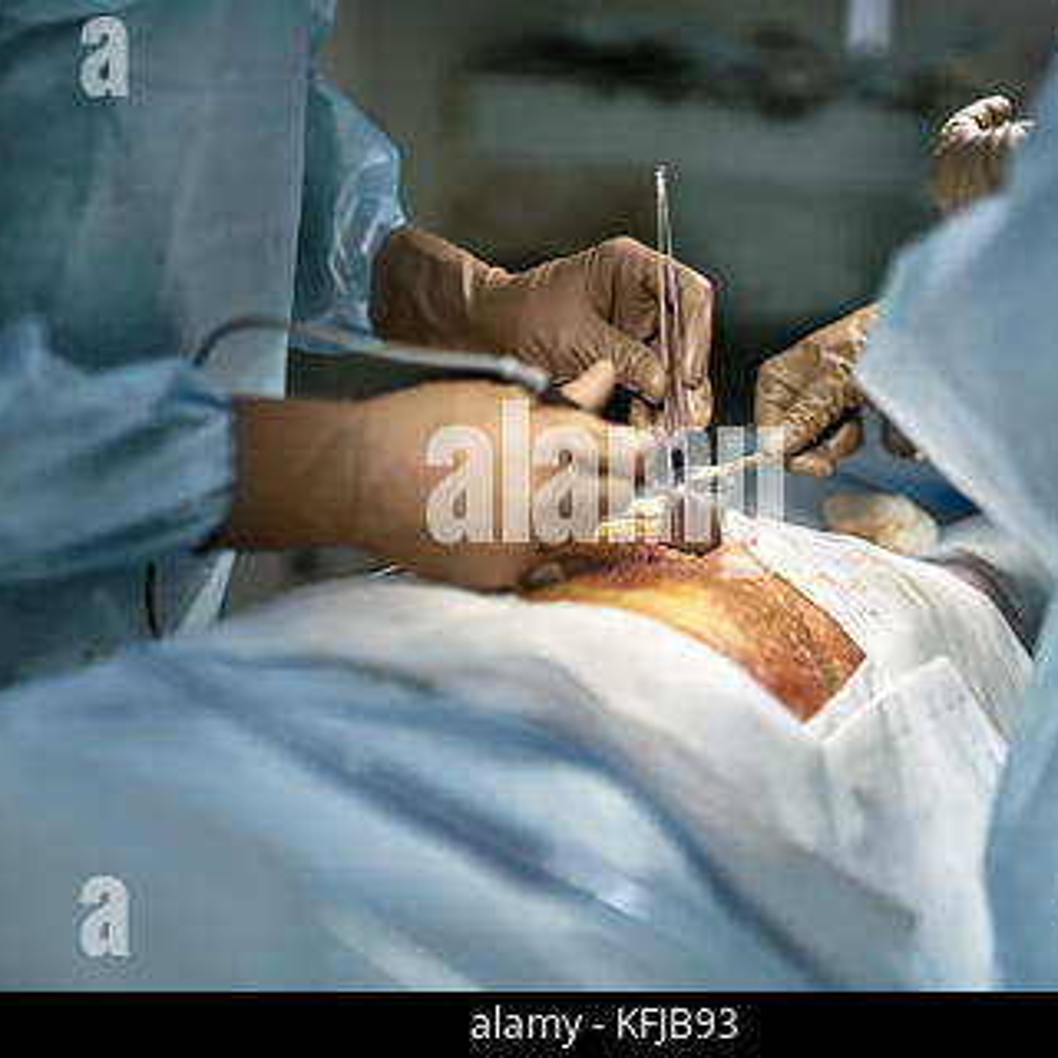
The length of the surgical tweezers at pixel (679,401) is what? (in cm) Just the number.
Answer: 19.5
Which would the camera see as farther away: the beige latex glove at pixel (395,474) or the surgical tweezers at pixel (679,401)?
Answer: surgical tweezers
